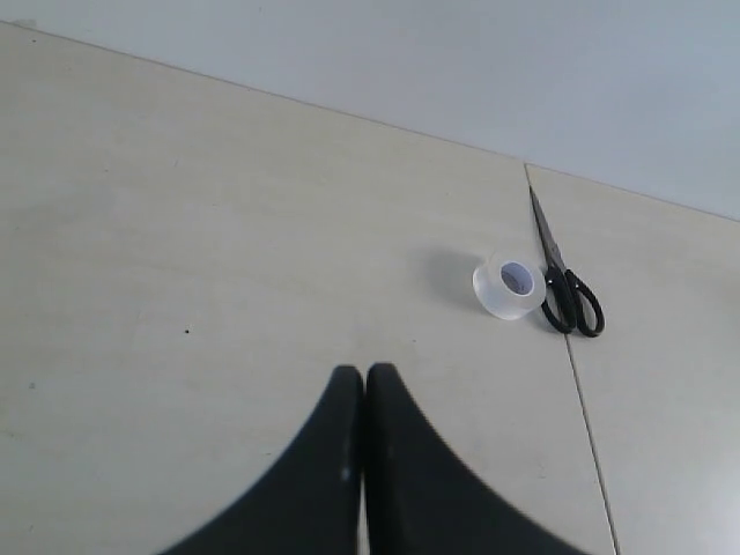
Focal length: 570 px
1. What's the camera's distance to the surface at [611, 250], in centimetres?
74.6
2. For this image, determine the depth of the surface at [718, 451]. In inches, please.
24.8
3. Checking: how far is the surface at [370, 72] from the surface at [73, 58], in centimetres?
30.7
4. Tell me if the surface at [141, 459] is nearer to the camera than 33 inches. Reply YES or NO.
YES
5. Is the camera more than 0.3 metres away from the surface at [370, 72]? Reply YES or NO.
YES
